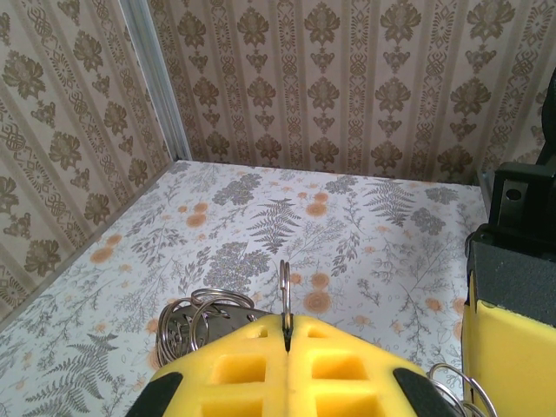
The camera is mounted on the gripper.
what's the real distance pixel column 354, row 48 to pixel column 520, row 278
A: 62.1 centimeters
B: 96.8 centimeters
A
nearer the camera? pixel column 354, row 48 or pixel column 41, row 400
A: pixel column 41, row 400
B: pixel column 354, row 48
A
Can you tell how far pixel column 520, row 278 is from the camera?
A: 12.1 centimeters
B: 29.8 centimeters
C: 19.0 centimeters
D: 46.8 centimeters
A
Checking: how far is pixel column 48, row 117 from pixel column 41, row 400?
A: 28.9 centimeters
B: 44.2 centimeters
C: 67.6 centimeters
B
